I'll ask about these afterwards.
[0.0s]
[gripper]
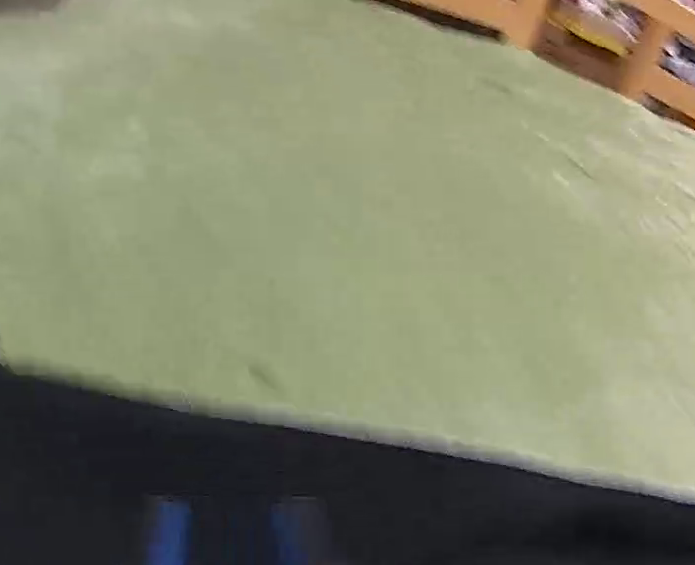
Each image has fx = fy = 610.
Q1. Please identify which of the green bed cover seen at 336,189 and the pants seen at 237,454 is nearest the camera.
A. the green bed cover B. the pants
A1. B. the pants

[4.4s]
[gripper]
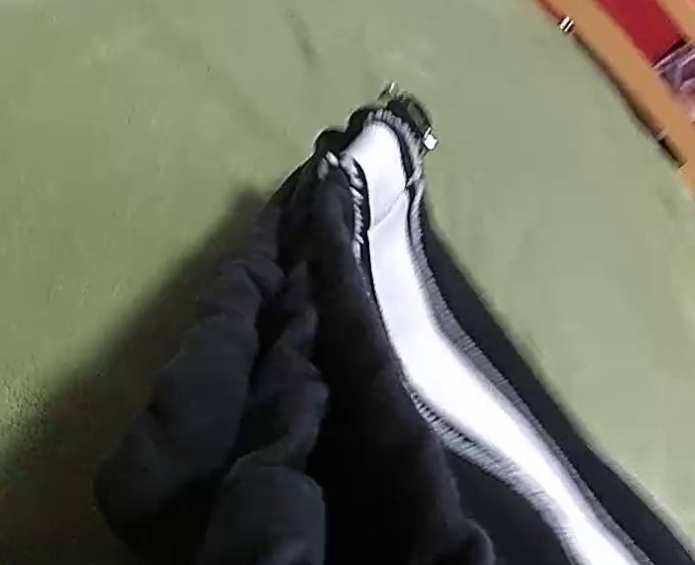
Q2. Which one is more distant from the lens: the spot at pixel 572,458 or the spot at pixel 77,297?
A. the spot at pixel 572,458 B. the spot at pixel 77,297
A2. A. the spot at pixel 572,458

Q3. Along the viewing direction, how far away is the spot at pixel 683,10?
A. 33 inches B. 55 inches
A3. A. 33 inches

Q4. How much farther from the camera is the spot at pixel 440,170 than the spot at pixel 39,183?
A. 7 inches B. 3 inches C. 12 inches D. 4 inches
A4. A. 7 inches

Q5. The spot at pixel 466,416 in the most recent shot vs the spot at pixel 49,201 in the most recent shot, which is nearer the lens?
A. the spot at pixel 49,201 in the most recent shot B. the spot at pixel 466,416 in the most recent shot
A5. A. the spot at pixel 49,201 in the most recent shot

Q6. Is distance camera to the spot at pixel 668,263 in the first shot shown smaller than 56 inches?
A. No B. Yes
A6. B. Yes

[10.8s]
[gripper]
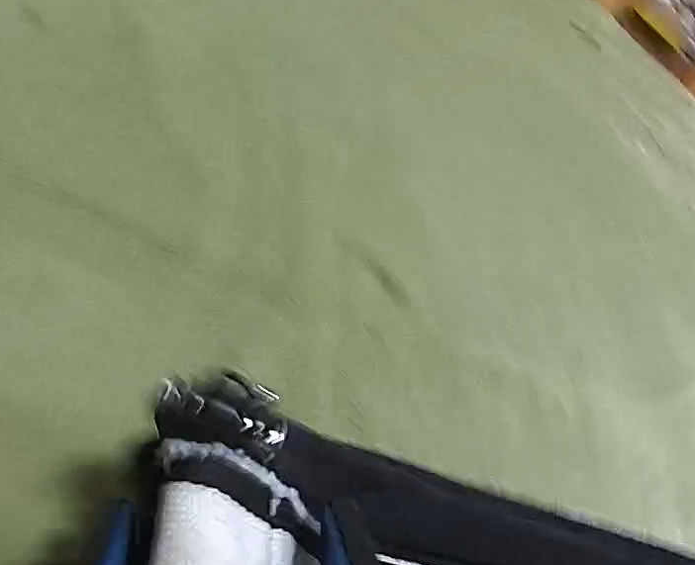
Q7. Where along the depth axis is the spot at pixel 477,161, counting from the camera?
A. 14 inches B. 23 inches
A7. A. 14 inches

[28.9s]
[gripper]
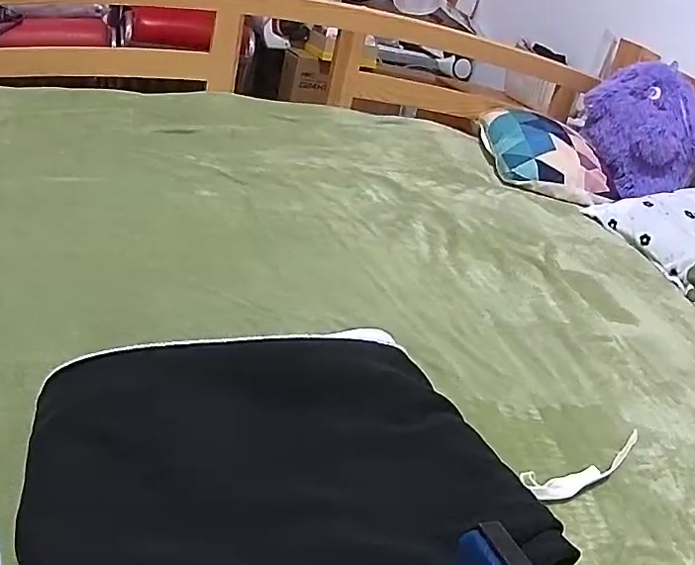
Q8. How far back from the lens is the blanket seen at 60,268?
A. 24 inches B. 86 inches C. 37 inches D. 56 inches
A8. A. 24 inches

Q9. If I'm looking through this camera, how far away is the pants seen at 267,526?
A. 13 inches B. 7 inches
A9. A. 13 inches

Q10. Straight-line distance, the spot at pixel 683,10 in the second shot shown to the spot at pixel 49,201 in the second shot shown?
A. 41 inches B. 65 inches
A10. A. 41 inches

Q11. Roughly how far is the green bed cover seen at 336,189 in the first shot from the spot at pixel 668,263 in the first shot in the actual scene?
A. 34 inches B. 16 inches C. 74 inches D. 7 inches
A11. B. 16 inches

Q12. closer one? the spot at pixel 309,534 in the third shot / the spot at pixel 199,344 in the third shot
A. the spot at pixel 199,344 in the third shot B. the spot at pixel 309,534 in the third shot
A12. B. the spot at pixel 309,534 in the third shot

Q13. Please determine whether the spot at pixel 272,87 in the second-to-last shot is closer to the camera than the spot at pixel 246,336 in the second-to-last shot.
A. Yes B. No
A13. B. No

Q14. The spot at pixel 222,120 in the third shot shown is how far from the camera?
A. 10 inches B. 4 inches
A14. A. 10 inches

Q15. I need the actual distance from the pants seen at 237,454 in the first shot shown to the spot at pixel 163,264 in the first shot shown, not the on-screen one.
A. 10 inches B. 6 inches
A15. B. 6 inches

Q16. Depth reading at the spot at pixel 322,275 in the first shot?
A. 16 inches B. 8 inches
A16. A. 16 inches

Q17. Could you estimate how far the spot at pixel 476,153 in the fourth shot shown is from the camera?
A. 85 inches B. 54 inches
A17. B. 54 inches

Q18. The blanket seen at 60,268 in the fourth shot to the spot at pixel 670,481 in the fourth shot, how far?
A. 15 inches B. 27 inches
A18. B. 27 inches

